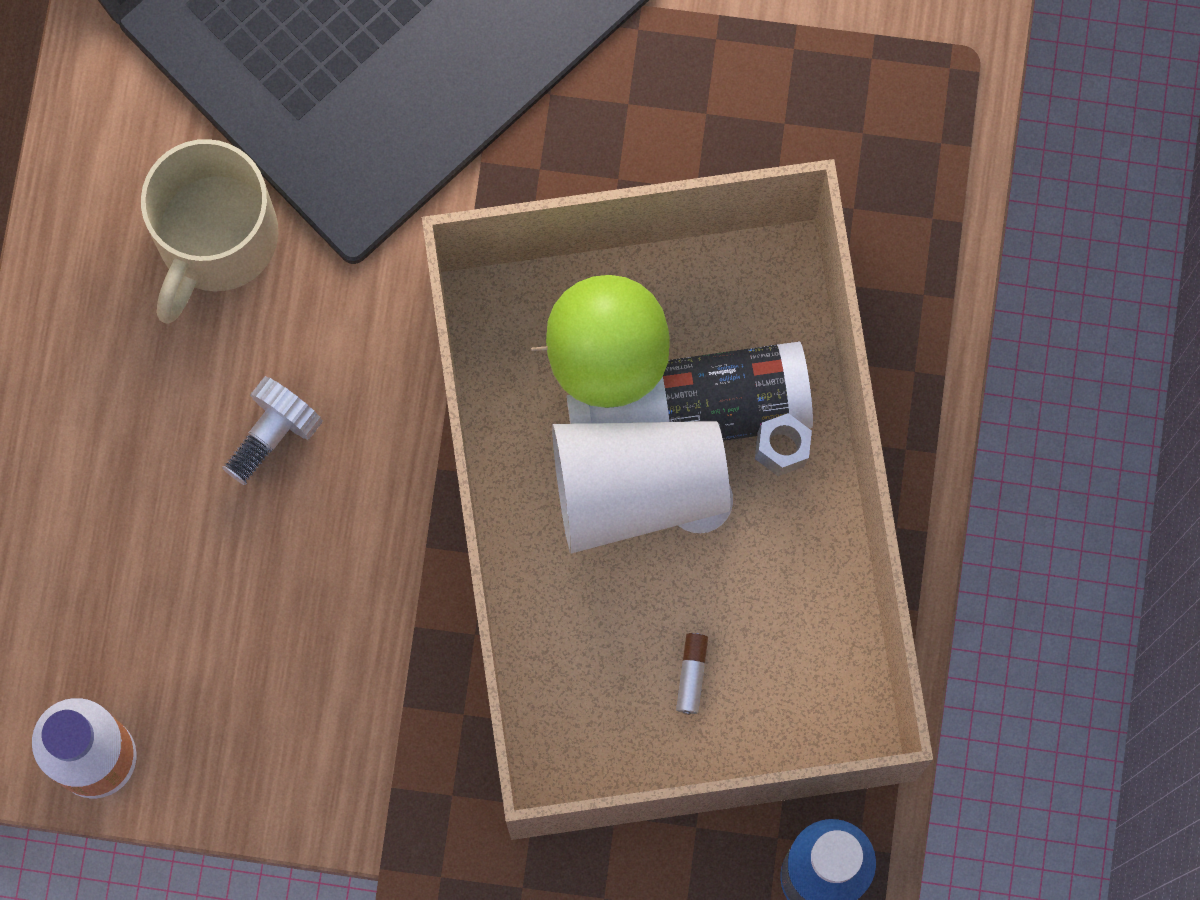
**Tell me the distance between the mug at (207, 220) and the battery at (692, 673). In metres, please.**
Approx. 0.44 m.

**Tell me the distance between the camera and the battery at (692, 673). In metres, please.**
Approx. 2.20 m.

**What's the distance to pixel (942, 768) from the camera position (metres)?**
Approx. 3.05 m.

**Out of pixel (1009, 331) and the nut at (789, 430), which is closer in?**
The nut at (789, 430).

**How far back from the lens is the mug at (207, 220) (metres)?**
Approx. 2.27 m.

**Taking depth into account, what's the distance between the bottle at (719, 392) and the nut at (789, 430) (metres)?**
Approx. 0.05 m.

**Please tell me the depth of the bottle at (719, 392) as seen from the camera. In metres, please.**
Approx. 2.19 m.

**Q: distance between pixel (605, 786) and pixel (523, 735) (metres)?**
Approx. 0.06 m.

